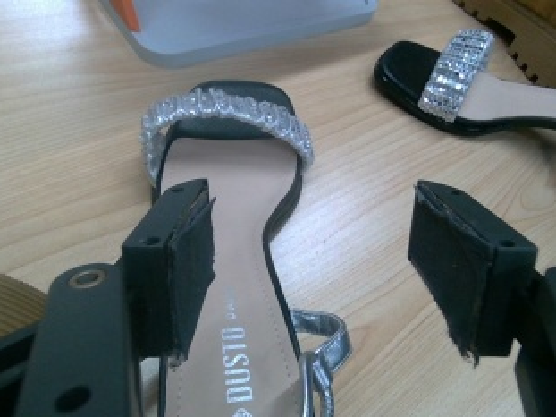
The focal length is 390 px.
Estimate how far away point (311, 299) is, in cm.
21.1
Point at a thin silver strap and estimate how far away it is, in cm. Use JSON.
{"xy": [462, 59], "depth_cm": 29.8}
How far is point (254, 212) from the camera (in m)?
0.210
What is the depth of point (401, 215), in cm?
25.8
